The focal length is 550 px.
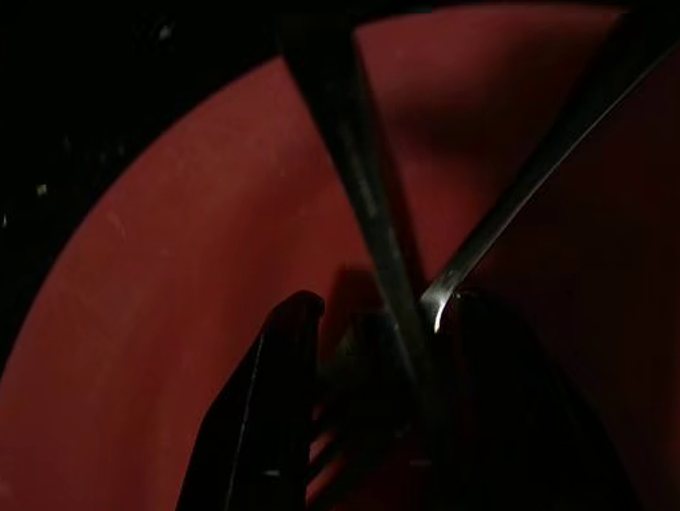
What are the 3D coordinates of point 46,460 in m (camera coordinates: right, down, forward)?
(-0.068, 0.048, 0.128)

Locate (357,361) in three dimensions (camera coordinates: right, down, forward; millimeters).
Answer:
(3, 21, 108)

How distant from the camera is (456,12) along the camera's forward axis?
0.117 metres

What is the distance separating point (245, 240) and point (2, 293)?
0.084 metres

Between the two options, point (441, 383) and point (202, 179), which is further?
point (202, 179)

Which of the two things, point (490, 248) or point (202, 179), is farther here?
point (202, 179)

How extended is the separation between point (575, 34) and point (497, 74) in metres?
0.017

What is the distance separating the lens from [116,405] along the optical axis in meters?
0.131

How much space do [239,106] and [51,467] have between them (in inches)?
3.75

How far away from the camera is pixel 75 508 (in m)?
0.124

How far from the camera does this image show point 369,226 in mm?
108

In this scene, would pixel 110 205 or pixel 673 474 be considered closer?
pixel 673 474

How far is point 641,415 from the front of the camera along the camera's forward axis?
0.102m

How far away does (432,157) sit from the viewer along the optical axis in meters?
0.122

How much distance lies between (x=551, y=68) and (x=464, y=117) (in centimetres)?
2.0

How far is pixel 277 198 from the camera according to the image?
13.3cm

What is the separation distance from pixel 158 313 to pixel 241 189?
37mm

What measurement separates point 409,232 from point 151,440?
7.8cm

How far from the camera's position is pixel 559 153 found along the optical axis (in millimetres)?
104

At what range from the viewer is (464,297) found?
10.1cm

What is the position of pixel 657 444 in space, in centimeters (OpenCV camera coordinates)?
(5.9, 3.5, 10.0)
